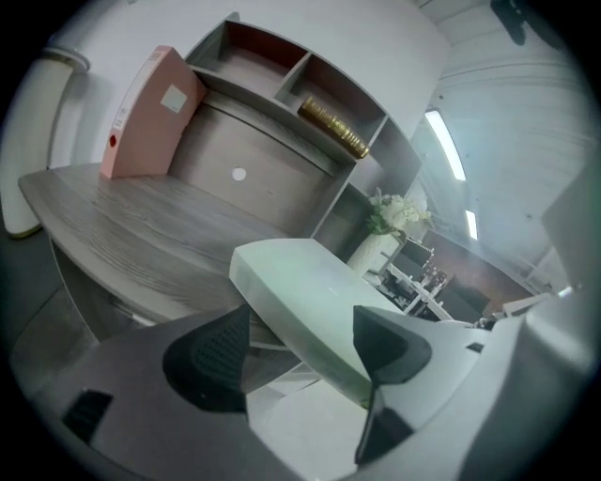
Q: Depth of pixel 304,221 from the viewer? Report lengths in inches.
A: Approximately 22.5 inches.
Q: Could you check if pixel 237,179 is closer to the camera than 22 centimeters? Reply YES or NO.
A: NO.
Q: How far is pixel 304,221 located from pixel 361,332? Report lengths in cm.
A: Approximately 51.4 centimeters.
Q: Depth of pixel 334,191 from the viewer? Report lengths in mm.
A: Approximately 435 millimeters.
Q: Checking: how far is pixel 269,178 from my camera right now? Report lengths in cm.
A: Approximately 47.0 centimeters.
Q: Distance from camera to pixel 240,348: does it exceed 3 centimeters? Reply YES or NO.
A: YES.
